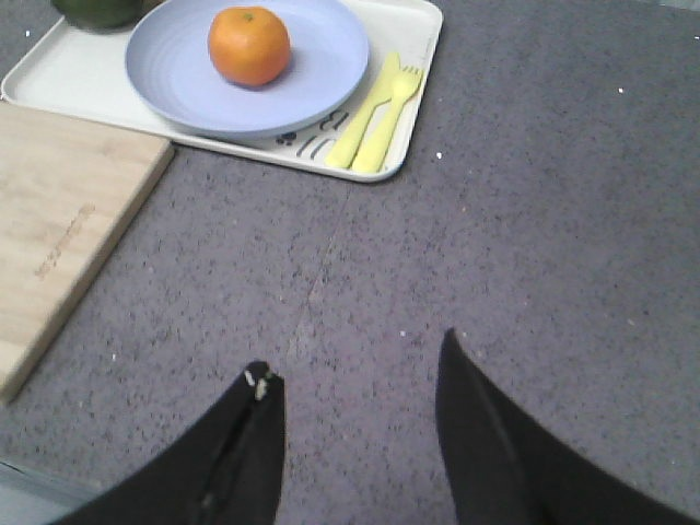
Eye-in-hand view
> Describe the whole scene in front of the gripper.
A white tray sits on a dark speckled surface, holding a pale blue plate with an orange round fruit on it and a yellow knife and fork beside it. A light wooden board lies at the left, and part of a dark green object shows at the top left. Two black gripper fingers reach in from the bottom, with nothing between them.
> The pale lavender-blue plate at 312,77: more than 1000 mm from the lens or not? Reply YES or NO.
NO.
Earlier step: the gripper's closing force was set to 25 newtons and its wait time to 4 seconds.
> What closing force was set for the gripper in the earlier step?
The closing force was set to 25 newtons.
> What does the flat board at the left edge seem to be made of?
Wood
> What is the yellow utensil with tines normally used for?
Picking up food to eat
